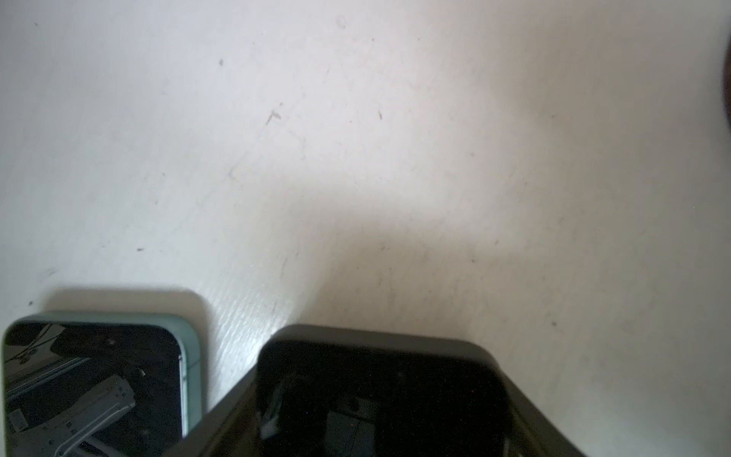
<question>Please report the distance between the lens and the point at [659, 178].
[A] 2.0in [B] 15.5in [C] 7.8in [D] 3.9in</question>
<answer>[D]</answer>
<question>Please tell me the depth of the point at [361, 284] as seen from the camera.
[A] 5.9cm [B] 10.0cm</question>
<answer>[B]</answer>
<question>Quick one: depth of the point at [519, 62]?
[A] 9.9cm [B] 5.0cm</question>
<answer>[A]</answer>
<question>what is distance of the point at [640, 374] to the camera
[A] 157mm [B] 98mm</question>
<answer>[B]</answer>
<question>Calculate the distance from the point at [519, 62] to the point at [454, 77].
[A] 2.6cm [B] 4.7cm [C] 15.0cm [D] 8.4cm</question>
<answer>[A]</answer>
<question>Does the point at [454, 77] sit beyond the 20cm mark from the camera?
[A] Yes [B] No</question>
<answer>[B]</answer>
